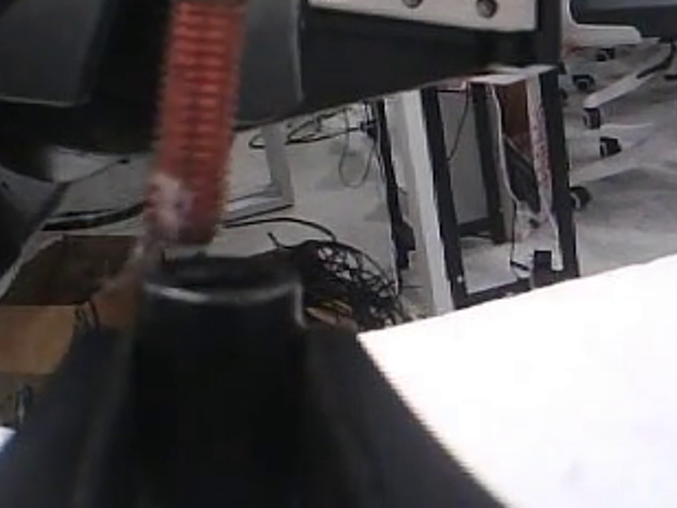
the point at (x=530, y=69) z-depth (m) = 0.20
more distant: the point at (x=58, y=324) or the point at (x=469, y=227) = point at (x=469, y=227)
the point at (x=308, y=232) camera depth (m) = 2.69
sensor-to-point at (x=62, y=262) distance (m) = 2.22
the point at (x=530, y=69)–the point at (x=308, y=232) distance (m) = 2.49
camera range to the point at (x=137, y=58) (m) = 0.17
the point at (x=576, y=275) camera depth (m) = 2.26
